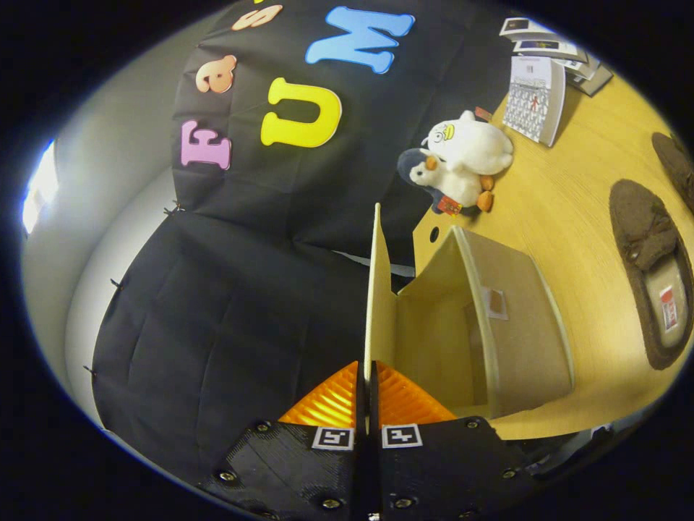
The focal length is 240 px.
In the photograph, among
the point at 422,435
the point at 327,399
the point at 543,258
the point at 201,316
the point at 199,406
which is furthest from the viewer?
the point at 201,316

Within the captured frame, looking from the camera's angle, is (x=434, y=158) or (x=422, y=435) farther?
(x=434, y=158)

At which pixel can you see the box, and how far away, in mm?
(519, 325), 183 mm

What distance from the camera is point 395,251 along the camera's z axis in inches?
41.97

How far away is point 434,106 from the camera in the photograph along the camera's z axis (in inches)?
21.95

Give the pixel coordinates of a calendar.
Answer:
(533,98)

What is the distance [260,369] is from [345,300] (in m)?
0.451

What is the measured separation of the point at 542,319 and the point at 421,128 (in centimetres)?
72.3

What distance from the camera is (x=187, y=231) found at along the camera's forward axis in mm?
881

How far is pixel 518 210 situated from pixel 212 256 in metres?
1.006

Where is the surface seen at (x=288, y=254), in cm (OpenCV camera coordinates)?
(-24.9, -3.1, 97.9)

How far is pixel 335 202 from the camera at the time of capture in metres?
0.908

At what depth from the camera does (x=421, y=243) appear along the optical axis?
0.799m

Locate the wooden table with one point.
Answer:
[570,195]

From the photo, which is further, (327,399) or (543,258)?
(543,258)

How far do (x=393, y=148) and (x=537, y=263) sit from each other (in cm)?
63.0

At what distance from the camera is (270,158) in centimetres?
79.0

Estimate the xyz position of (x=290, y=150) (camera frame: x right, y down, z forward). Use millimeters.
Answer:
(-213, -458, 760)

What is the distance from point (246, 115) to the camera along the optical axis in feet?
2.144

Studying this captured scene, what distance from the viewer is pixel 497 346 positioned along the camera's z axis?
0.525 ft
